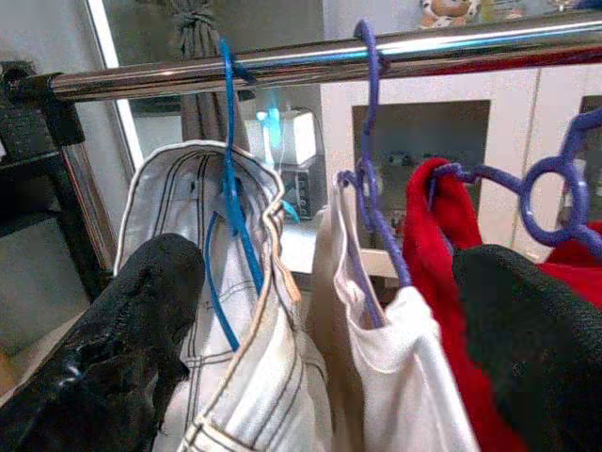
[request] Say the depth of point (x=109, y=56). Measure in centimetres. Roughly is fine. Digits only.
[reply] 126
[request] hey which is further back, point (x=546, y=404) or point (x=364, y=347)
[reply] point (x=364, y=347)
[request] Locate a white garment with one point. Write "skip" for anything that's not in the picture.
[reply] (x=400, y=376)
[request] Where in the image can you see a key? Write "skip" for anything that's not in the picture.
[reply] skip
